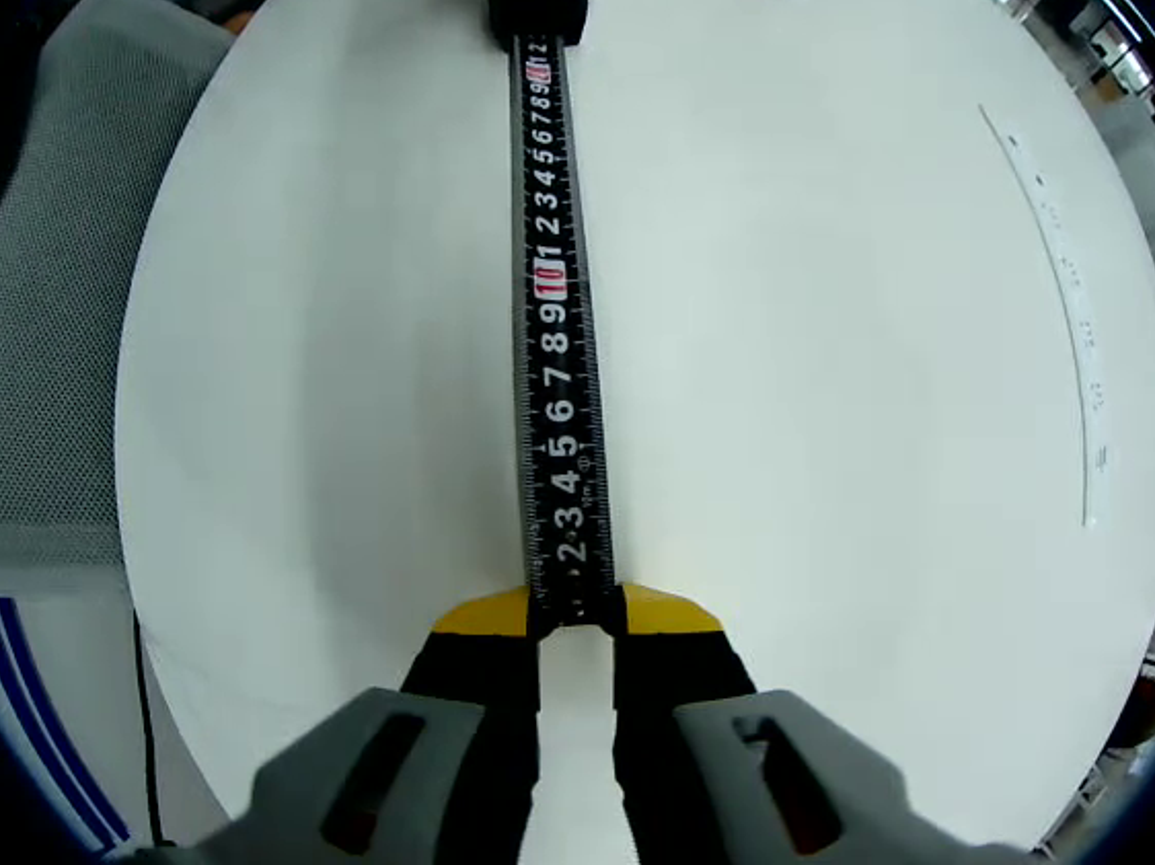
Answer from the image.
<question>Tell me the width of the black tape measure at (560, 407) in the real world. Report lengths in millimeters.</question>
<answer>22 millimeters</answer>
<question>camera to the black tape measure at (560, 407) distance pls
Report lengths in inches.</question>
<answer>4.8 inches</answer>
